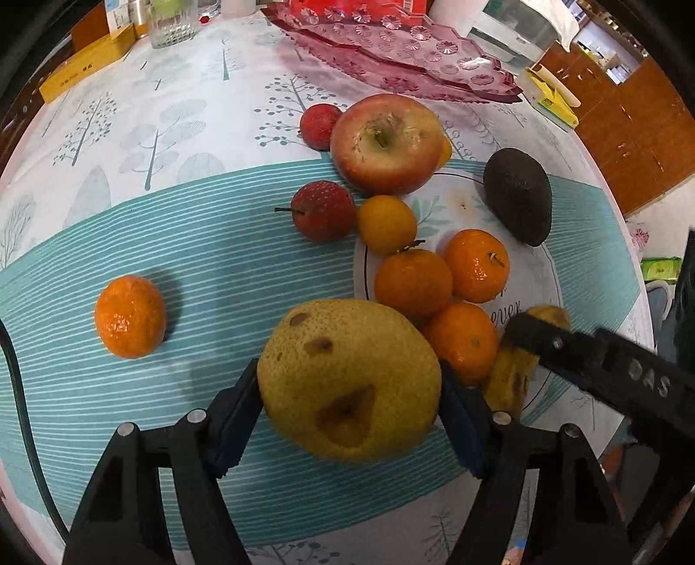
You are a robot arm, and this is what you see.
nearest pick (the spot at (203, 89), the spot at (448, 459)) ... The spot at (448, 459).
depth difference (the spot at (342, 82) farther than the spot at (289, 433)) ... 11.6 cm.
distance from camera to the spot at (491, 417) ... 6.8 cm.
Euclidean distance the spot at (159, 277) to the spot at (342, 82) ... 23.4 cm.
